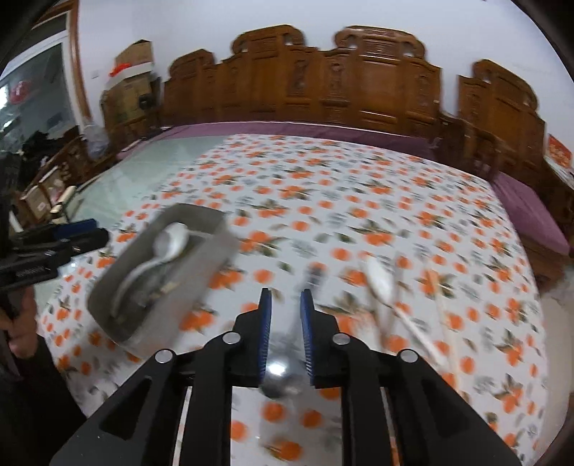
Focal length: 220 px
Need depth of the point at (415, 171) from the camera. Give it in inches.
17.7 inches

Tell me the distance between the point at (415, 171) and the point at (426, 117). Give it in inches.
30.2 inches

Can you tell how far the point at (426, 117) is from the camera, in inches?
33.7 inches

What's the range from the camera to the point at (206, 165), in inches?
20.8 inches

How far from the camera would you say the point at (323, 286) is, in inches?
9.9 inches

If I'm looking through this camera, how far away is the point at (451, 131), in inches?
24.0 inches

